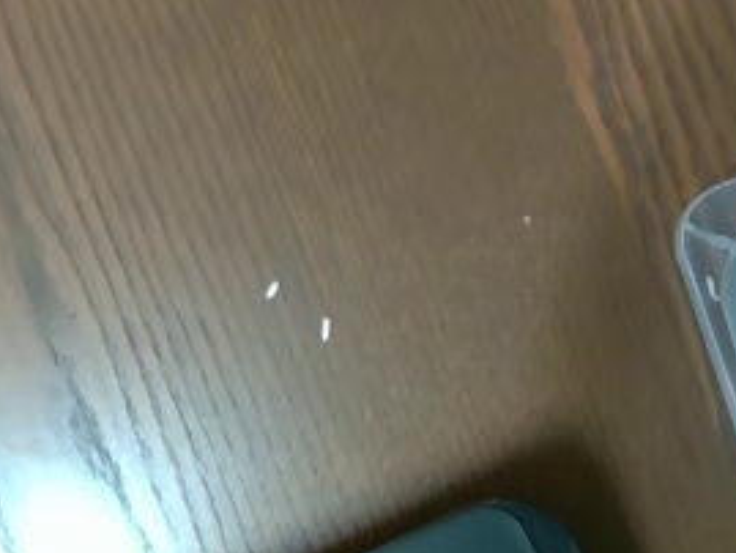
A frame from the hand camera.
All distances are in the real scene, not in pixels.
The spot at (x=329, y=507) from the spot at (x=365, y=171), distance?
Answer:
112 mm
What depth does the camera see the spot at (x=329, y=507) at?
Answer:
290 mm
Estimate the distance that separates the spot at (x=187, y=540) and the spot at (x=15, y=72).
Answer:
165 mm
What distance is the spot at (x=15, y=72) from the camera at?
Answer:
303 mm
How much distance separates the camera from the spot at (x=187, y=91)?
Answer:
302 mm
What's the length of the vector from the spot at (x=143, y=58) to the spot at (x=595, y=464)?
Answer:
201 mm
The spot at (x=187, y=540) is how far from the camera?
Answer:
290 mm
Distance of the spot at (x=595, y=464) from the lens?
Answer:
289 mm
